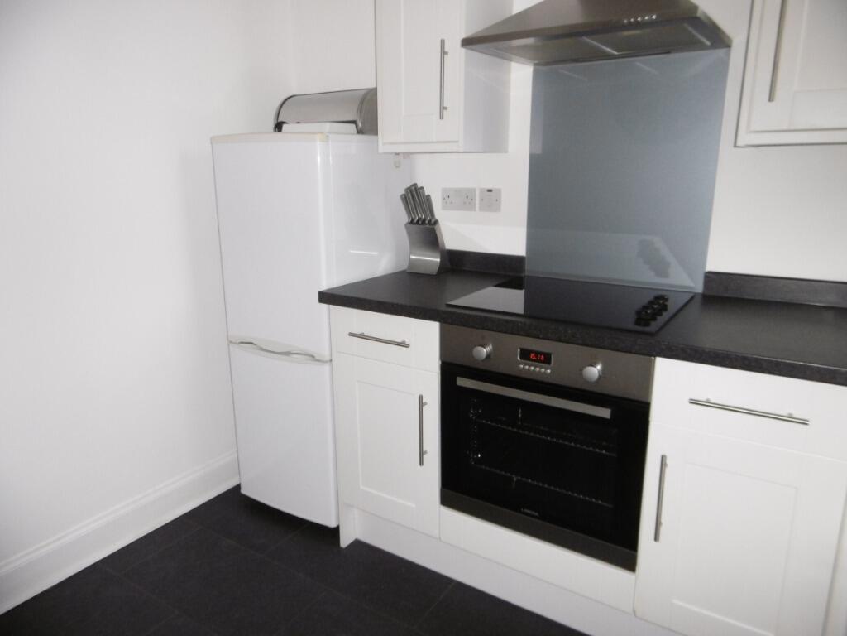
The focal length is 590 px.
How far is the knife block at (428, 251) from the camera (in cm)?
224.2
